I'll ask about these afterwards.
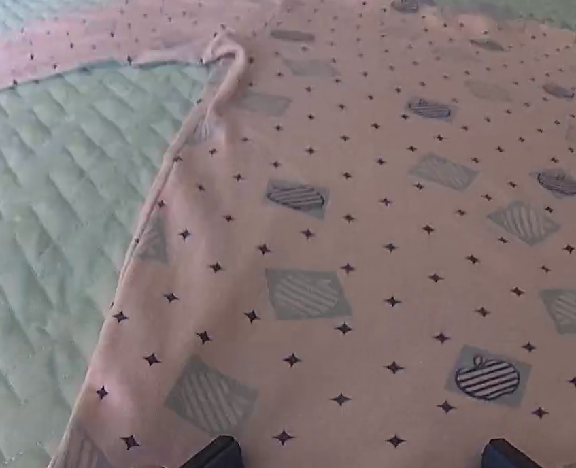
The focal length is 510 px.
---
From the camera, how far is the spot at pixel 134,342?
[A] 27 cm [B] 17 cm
B
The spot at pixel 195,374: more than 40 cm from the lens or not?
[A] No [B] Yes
A
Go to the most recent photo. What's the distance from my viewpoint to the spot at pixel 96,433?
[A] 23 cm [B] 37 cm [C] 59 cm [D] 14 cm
D
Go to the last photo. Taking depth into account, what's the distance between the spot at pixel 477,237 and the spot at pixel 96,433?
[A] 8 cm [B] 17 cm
B
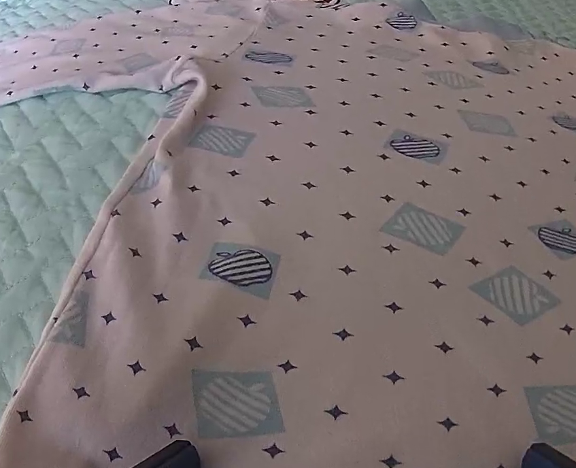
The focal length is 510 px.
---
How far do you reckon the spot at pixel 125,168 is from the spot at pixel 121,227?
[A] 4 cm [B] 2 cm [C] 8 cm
A
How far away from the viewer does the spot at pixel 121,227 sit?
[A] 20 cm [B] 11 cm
A
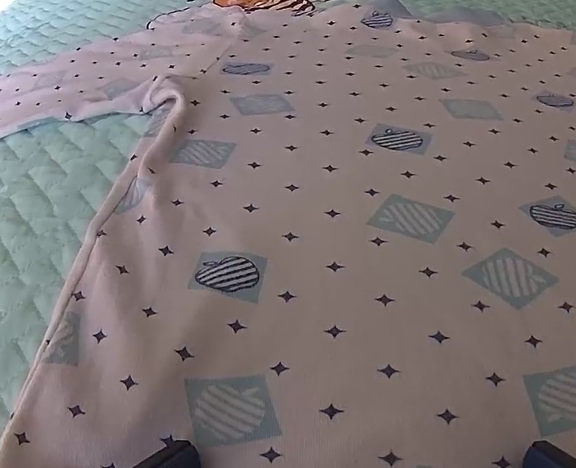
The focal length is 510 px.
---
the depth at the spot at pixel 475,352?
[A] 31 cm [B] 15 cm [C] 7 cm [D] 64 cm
B
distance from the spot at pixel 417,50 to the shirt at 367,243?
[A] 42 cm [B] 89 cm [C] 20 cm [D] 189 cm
C
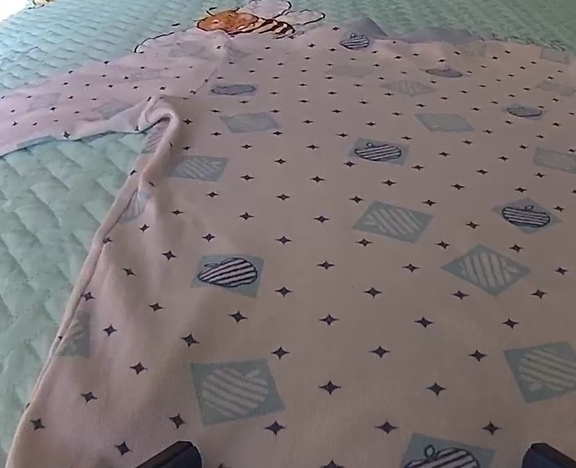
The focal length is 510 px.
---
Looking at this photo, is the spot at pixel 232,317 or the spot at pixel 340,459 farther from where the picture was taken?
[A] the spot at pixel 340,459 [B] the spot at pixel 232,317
B
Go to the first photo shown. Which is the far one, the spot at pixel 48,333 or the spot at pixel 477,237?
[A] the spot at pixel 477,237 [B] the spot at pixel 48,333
A
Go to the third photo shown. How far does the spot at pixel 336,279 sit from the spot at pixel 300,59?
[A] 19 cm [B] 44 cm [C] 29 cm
A
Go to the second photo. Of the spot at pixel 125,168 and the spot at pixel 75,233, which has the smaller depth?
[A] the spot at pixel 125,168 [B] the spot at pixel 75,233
B
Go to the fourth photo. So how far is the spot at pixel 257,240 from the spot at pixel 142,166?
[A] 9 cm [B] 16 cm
A
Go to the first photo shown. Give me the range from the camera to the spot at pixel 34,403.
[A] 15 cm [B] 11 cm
A
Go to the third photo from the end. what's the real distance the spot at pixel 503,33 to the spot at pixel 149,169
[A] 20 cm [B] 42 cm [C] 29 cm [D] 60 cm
C
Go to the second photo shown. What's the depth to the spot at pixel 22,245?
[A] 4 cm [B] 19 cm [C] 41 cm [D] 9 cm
B
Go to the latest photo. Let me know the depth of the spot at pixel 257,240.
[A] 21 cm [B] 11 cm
A
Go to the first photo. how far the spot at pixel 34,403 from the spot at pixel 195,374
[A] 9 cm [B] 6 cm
B
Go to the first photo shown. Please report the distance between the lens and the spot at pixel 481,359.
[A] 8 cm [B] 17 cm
B
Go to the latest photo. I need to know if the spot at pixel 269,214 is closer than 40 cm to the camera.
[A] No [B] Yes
B
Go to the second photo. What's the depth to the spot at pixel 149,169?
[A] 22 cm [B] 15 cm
A
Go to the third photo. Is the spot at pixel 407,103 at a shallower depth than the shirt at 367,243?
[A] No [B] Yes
A
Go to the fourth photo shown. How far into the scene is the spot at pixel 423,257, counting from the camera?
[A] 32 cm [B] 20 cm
B
